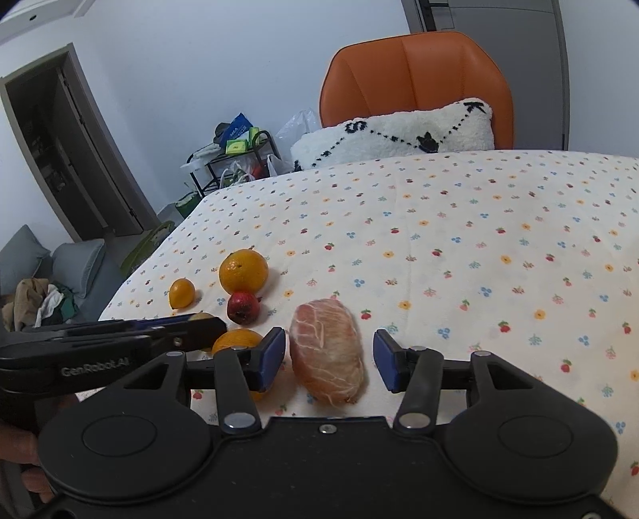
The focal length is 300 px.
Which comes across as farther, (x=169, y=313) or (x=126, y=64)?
(x=126, y=64)

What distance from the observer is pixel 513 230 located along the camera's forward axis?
20.3 cm

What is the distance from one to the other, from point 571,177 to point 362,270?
0.255 metres

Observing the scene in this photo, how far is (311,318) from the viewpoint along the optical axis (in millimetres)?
144

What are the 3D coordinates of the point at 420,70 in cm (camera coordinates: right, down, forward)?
(23.5, -49.5, 61.8)

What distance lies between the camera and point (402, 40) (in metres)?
0.613

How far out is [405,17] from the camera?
43.98 inches

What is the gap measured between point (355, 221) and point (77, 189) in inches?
142.98

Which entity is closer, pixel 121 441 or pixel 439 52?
pixel 121 441

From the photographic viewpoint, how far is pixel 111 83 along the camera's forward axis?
5.552ft

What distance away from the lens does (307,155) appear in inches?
25.43

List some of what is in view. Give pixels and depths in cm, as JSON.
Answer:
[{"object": "peeled pink pomelo segment", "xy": [327, 349], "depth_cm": 13.1}, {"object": "small yellow-orange fruit", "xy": [181, 293], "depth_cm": 24.2}, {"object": "red fruit", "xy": [243, 307], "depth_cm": 20.2}]

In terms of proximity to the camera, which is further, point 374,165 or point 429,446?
point 374,165

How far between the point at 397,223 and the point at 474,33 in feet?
5.151

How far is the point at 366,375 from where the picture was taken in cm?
15.3

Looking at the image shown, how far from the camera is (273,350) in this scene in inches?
4.62

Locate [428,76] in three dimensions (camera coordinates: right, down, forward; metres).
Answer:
(0.255, -0.476, 0.617)

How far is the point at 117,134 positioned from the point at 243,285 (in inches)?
107.17
